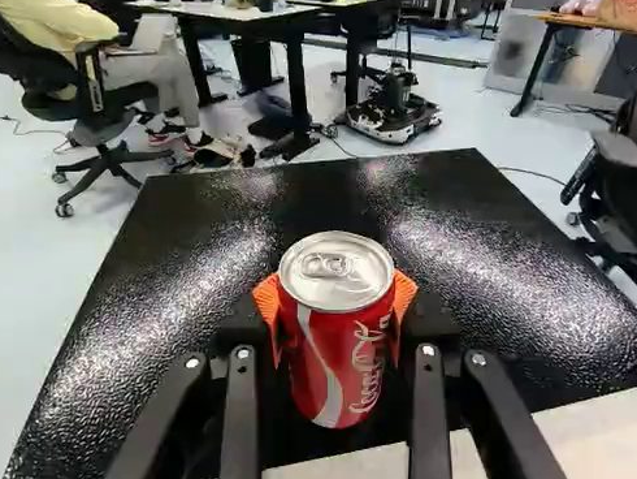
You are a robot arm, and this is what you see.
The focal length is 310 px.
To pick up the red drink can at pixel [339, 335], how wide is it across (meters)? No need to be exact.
0.05
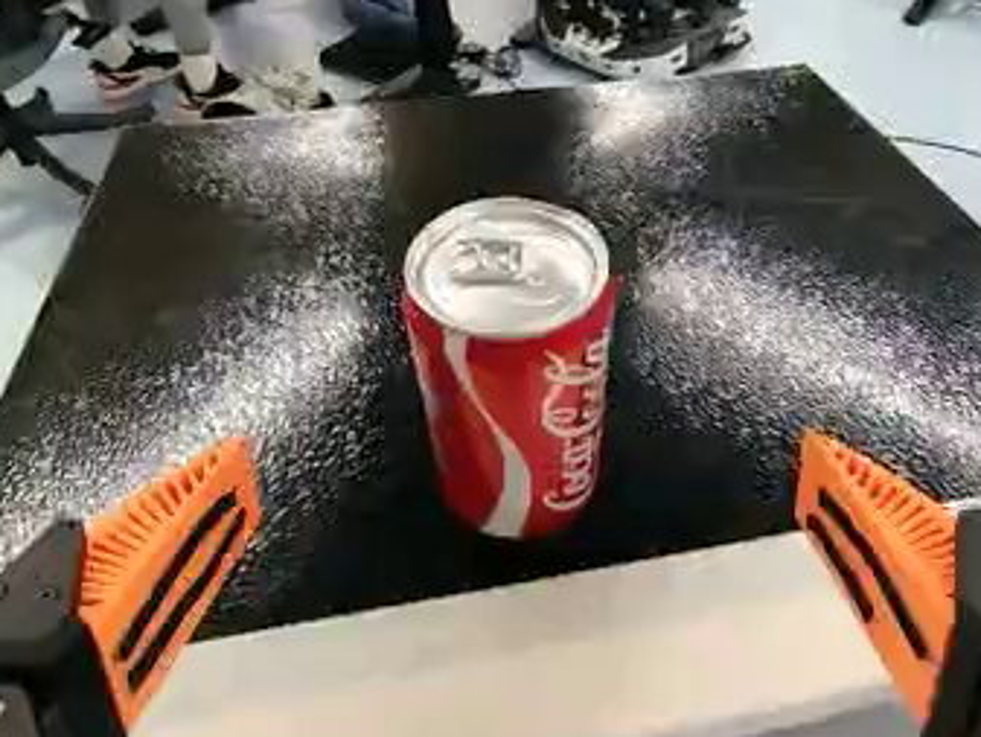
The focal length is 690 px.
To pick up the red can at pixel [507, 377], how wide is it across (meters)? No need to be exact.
0.05
